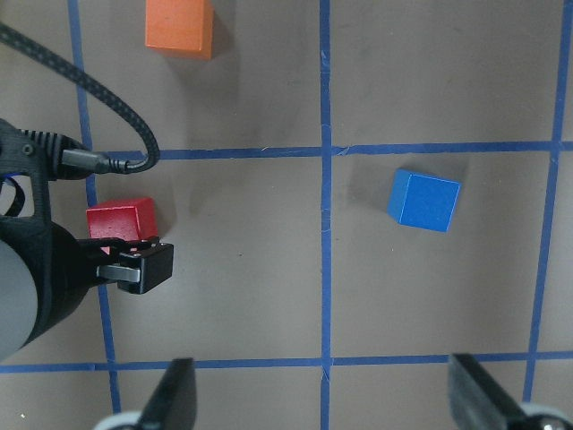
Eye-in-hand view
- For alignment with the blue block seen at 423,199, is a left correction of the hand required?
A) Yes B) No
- B
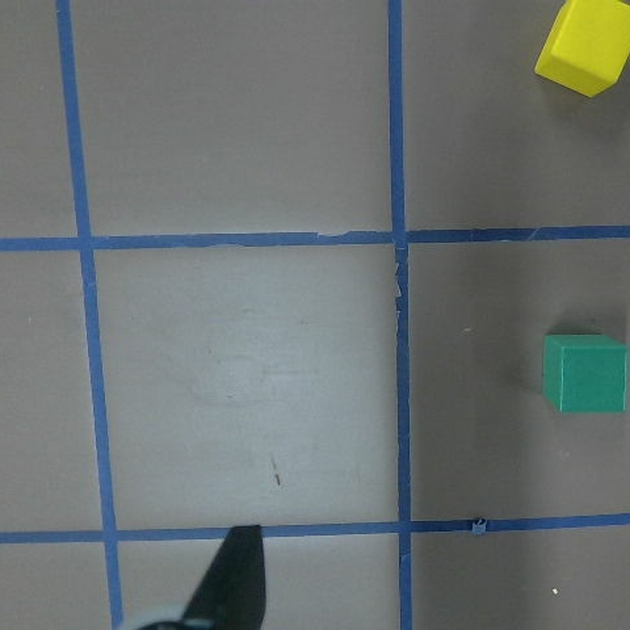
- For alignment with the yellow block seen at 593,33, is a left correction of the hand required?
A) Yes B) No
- B
